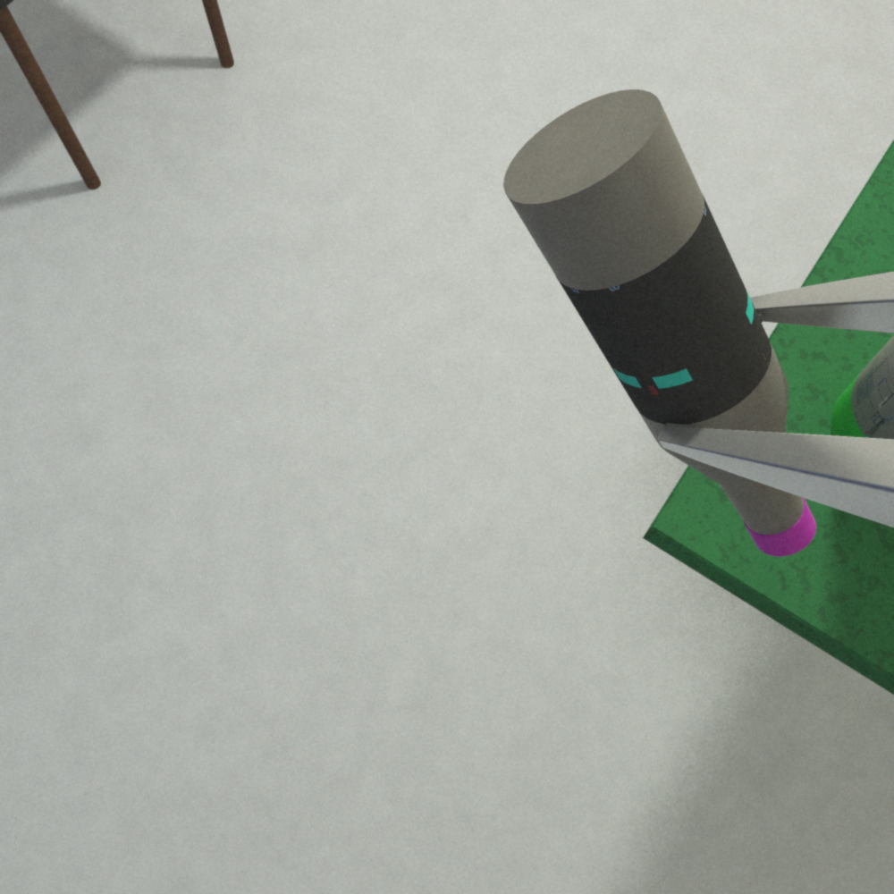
Operator: Find the distance between the surface at column 674, row 471 and the bottle at column 658, row 287. Tell me briefly.
Robot: Roughly 4.4 ft in a straight line.
Operator: Determine whether the bottle at column 658, row 287 is positioned at a distance of less than 2 ft from the camera.
Robot: yes
Operator: Is the separation between the surface at column 57, row 110 and the camera under 10 ft?
Robot: yes
